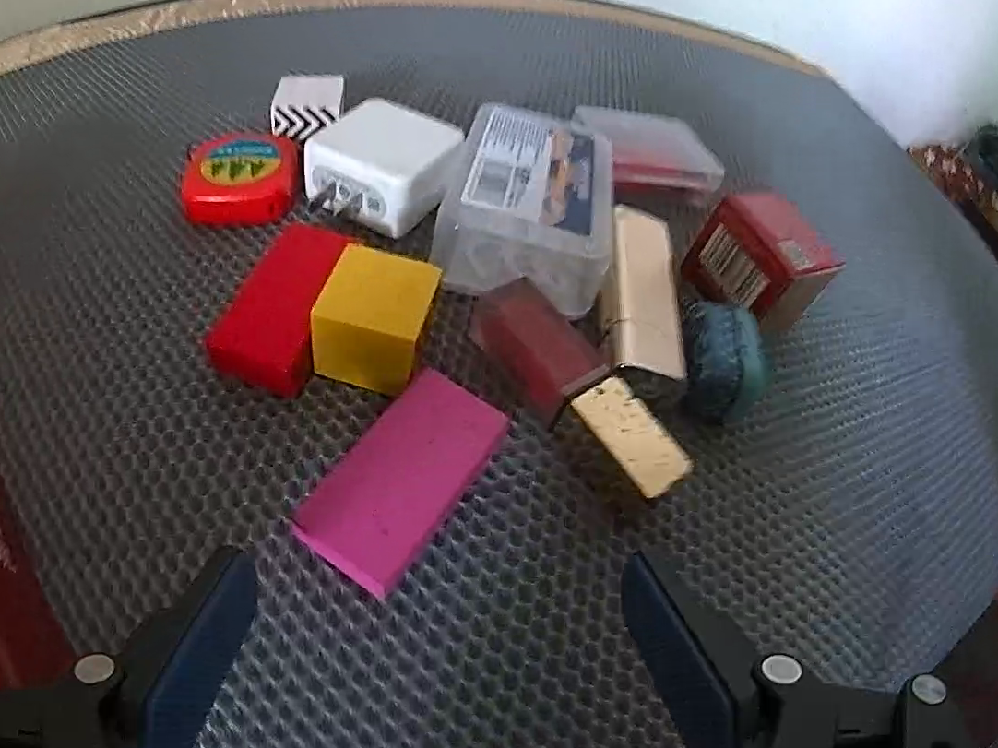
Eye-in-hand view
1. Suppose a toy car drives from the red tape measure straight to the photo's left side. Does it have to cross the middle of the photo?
no
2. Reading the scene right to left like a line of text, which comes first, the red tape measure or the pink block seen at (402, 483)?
the pink block
